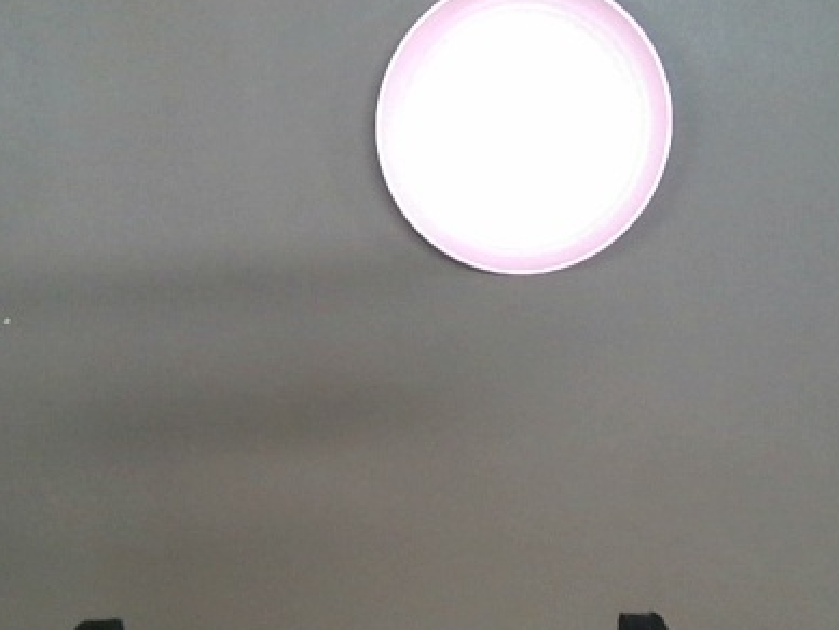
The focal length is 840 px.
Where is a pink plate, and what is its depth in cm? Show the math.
Position in the image: (523, 121)
Edges: (417, 231), (630, 18)
Apparent span = sqrt((630 - 417)^2 + (231 - 18)^2) = 301 px
Physical span: about 19.8 cm
Depth = focal length * physical span / apparent span = 840 * 19.8 / 301 = 55.3 cm
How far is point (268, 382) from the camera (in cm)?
62.8
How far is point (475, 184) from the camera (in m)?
0.575
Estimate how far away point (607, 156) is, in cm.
56.7
